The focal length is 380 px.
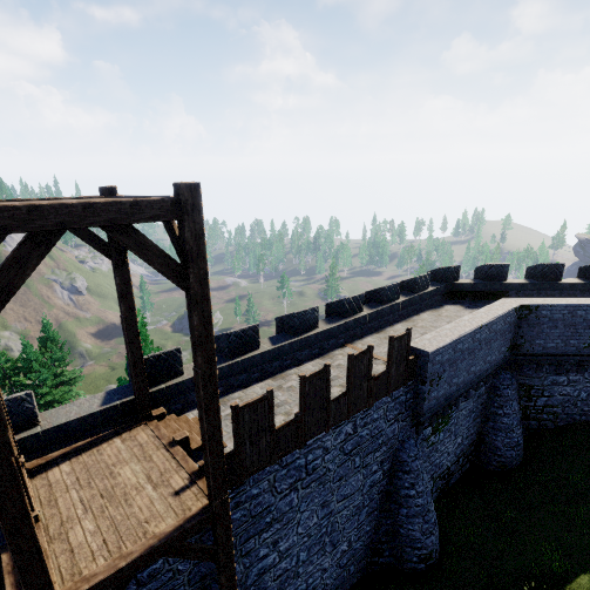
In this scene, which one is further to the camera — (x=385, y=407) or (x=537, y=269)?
(x=537, y=269)

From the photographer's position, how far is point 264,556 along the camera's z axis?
33.4 feet

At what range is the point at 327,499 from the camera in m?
11.7

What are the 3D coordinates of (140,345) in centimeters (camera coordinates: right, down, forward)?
(-396, 133, 940)

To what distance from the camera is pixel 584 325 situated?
60.4ft

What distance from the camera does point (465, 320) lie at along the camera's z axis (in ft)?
53.0

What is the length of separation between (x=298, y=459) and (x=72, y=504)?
219 inches

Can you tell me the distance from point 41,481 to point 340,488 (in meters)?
8.55

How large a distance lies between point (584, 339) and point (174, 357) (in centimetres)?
1923

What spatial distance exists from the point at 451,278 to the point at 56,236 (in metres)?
21.4

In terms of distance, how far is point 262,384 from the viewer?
13.1 m

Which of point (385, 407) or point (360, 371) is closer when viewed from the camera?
point (360, 371)

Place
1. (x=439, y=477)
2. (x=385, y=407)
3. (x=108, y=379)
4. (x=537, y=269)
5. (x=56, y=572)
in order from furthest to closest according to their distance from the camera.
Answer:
(x=108, y=379) → (x=537, y=269) → (x=439, y=477) → (x=385, y=407) → (x=56, y=572)

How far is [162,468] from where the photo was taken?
8.18m

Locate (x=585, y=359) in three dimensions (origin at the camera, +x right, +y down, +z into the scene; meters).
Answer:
(14.43, 3.31, 18.95)

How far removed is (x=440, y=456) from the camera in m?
17.1

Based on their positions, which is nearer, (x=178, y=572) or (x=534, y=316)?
(x=178, y=572)

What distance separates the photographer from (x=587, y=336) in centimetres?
1854

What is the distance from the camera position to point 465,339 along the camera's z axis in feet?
49.0

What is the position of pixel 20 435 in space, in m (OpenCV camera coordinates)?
(-6.69, 3.46, 8.76)

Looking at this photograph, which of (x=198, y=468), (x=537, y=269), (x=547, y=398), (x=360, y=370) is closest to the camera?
(x=198, y=468)

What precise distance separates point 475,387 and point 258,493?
41.6ft

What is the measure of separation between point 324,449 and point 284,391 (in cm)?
246
